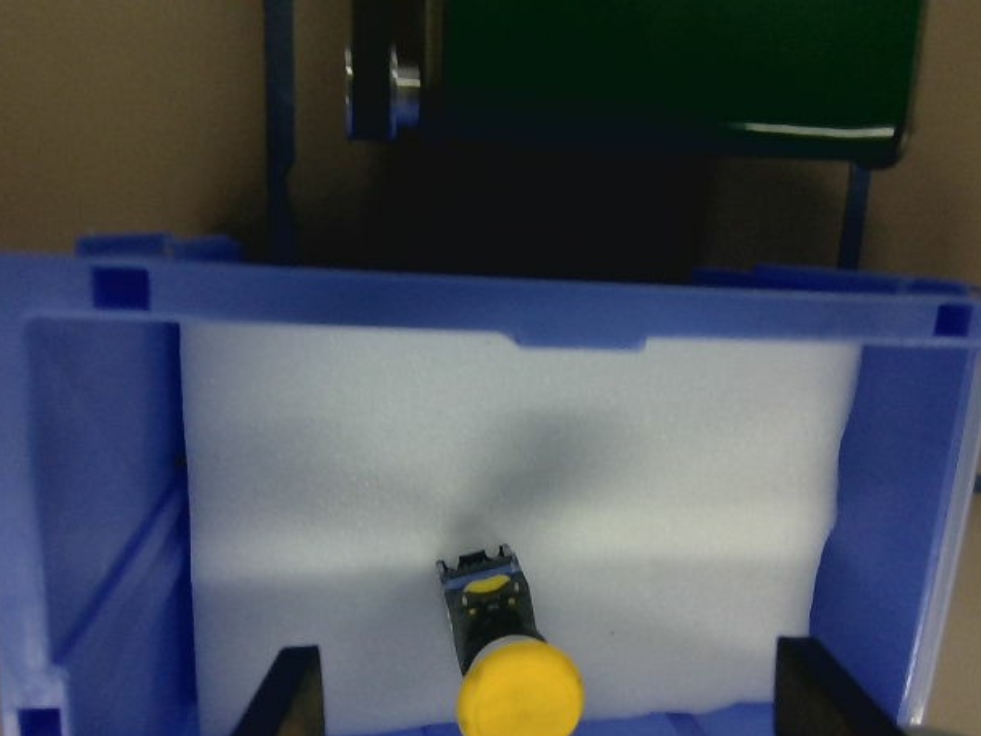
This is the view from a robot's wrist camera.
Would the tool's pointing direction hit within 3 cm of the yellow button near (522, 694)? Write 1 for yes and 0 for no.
0

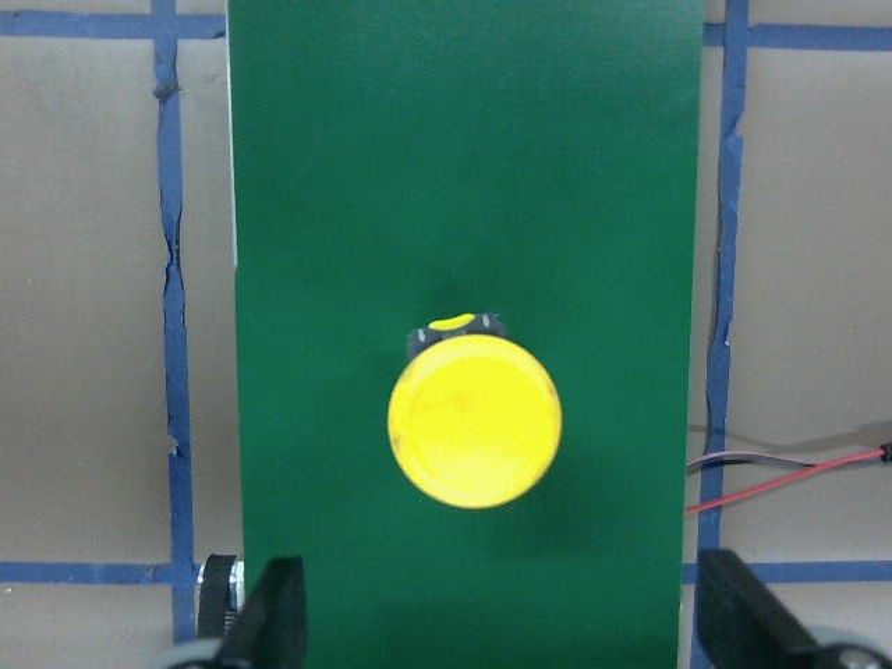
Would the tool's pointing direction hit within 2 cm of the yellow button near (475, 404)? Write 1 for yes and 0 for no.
0

